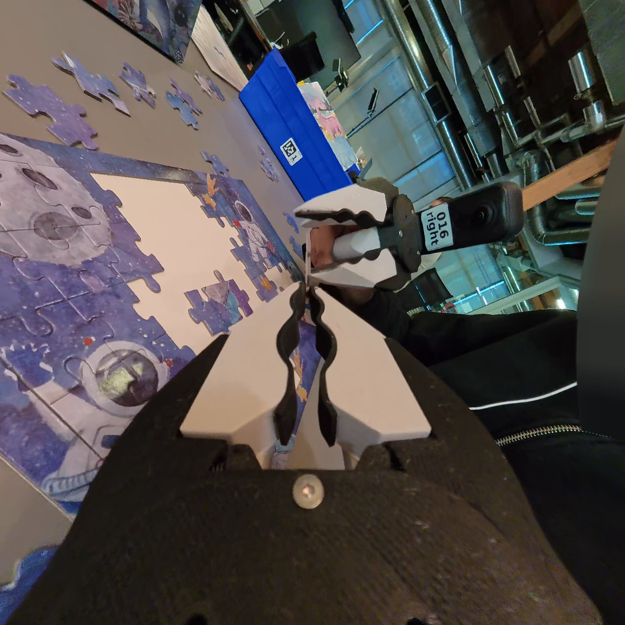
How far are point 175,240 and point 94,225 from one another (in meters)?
0.05

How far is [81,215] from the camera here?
0.418 ft

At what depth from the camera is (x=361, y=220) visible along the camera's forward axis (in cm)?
21.1

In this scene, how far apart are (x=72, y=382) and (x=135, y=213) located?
0.11 metres

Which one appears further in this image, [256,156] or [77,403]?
[256,156]

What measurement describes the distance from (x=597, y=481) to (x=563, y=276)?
13.917 ft

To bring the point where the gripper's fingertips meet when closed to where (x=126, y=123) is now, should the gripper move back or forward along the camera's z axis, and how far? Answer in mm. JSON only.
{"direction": "forward", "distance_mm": 36}

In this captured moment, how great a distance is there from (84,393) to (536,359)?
0.38 metres

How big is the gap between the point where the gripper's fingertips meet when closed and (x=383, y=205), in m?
0.12

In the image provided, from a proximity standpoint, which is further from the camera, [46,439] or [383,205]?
[383,205]

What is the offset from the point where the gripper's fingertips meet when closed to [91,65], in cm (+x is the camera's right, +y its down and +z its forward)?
(-15.5, -15.9, 3.1)

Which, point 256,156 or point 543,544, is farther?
point 256,156

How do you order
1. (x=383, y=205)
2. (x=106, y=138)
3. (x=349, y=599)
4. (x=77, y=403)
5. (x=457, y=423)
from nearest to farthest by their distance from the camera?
(x=349, y=599) < (x=457, y=423) < (x=77, y=403) < (x=106, y=138) < (x=383, y=205)

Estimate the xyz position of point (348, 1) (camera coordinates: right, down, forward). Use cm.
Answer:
(63.1, -545.4, 459.8)

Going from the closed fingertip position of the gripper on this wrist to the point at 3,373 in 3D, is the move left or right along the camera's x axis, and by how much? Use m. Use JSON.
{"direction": "left", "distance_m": 0.097}

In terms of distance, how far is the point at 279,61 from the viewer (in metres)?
0.47

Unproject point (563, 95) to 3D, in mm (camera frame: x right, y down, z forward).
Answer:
(2748, -2371, 2866)

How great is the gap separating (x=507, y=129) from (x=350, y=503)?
498.7 centimetres

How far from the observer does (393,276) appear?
0.753 ft

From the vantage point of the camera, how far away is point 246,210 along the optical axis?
293mm

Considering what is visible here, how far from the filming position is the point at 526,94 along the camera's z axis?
3268 millimetres

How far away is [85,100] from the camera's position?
16.6cm

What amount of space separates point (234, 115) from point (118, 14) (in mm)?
205

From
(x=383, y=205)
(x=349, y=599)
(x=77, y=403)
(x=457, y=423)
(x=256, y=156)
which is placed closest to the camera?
(x=349, y=599)

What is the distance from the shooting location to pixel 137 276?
5.43 inches

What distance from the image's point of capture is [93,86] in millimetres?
174

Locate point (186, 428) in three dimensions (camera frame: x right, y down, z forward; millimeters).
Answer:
(-31, 29, 65)
